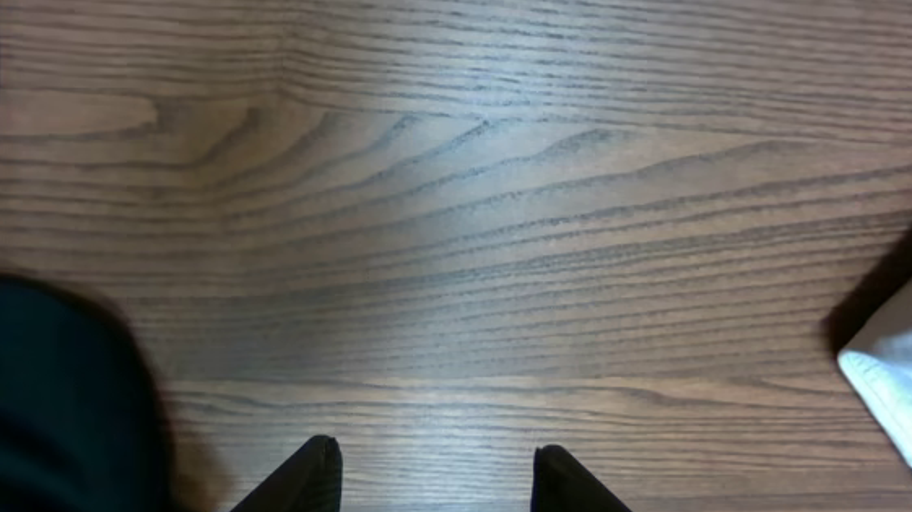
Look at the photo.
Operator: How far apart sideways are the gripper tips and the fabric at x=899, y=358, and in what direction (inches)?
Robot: right by 8.8 inches
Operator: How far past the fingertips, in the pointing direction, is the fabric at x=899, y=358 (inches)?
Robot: 5.6 inches
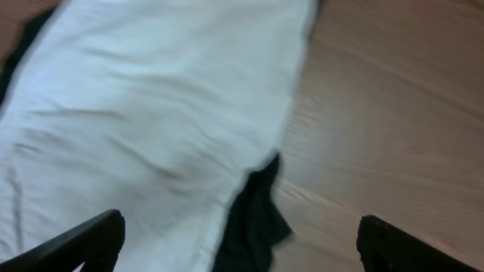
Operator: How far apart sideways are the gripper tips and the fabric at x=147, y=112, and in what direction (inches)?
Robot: left by 4.2 inches
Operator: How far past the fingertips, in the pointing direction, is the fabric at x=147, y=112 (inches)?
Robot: 7.3 inches
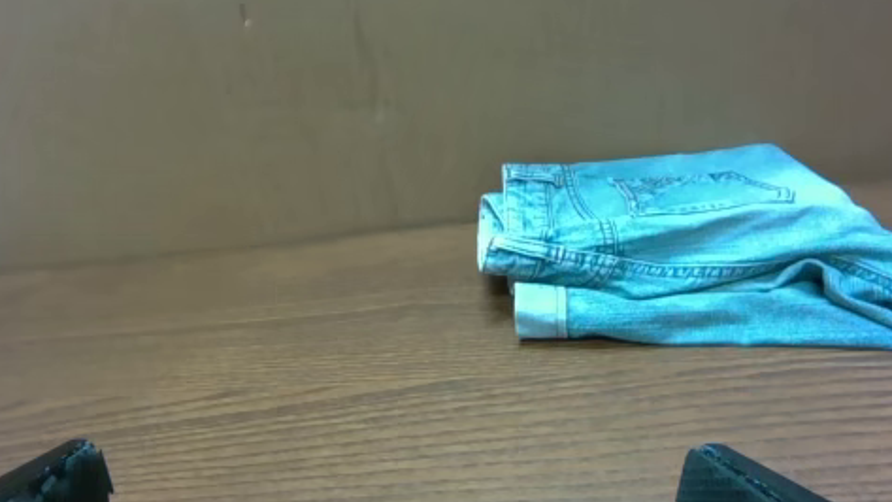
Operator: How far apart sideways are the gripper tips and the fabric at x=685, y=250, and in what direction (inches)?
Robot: right by 8.0 inches
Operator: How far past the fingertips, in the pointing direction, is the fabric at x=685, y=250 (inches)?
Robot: 12.6 inches
